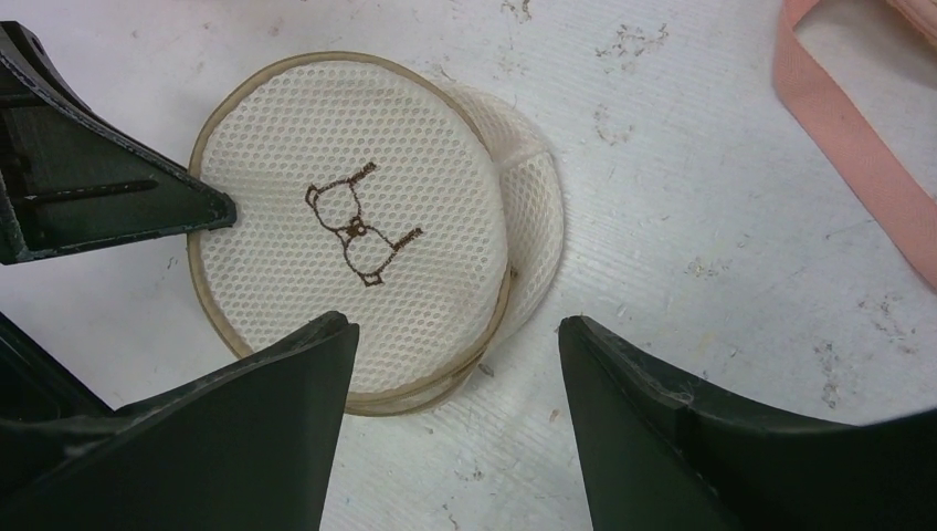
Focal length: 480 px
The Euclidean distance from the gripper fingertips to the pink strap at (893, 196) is 0.210 m.
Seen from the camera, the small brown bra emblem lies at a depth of 0.225 m.
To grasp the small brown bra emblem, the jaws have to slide left.
